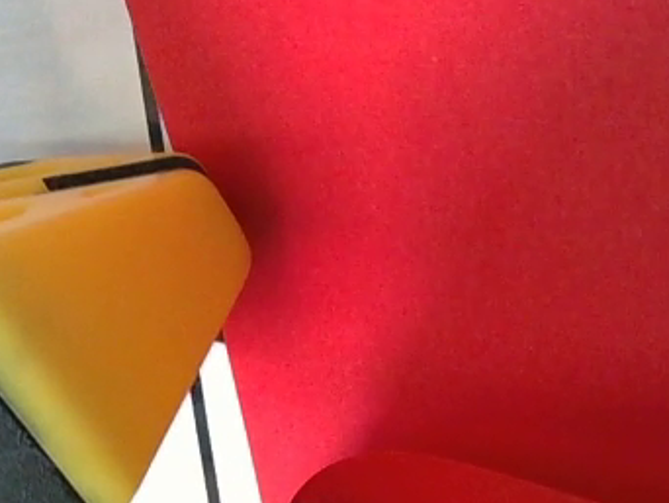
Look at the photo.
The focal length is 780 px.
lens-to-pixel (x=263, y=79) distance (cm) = 10.1
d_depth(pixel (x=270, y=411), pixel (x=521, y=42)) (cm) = 4.1
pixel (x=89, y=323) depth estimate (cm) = 8.0
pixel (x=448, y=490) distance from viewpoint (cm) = 8.6
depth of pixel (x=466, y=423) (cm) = 9.1
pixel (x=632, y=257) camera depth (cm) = 7.3
